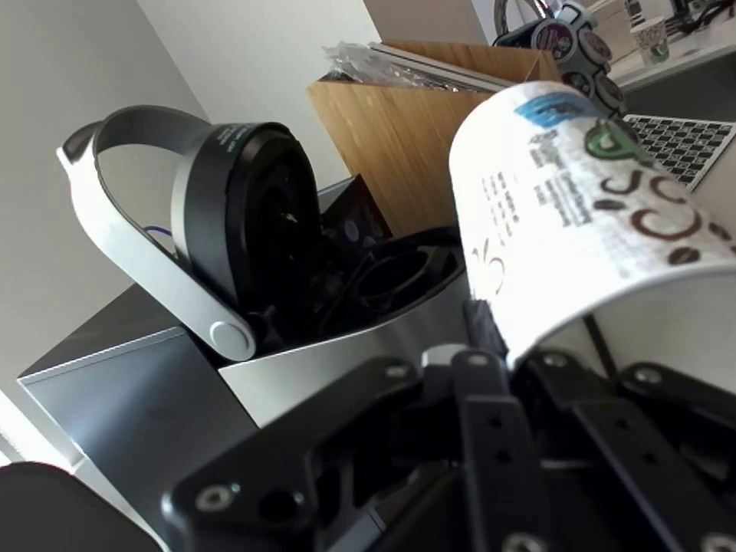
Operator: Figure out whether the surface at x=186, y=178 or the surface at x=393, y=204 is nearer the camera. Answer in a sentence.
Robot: The nearer one is the surface at x=186, y=178.
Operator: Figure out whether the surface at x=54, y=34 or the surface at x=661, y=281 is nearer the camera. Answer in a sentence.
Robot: The nearer one is the surface at x=661, y=281.
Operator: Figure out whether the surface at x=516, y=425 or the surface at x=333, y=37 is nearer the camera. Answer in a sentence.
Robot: The nearer one is the surface at x=516, y=425.
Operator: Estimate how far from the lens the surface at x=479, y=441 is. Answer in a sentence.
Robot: The surface at x=479, y=441 sits about 0.092 metres away.
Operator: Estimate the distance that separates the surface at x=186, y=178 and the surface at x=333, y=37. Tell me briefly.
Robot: Looks like 0.770 metres.
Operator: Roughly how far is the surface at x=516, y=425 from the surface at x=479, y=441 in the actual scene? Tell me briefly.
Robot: About 0.009 metres, straight-line.
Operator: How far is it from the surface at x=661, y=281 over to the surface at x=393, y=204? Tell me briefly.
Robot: Estimated: 0.422 metres.
